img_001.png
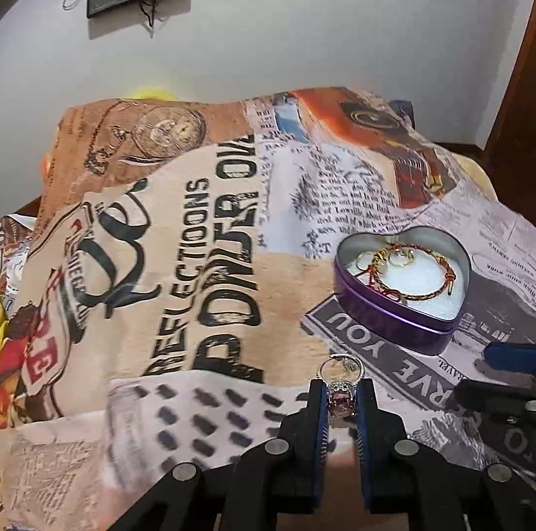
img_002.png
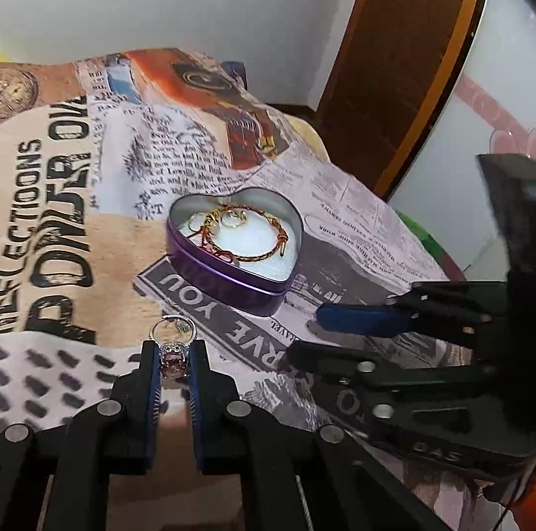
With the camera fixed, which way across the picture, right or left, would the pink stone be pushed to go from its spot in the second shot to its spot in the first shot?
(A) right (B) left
(A) right
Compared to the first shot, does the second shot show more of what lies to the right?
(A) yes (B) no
(A) yes
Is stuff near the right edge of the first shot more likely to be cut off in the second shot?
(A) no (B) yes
(A) no
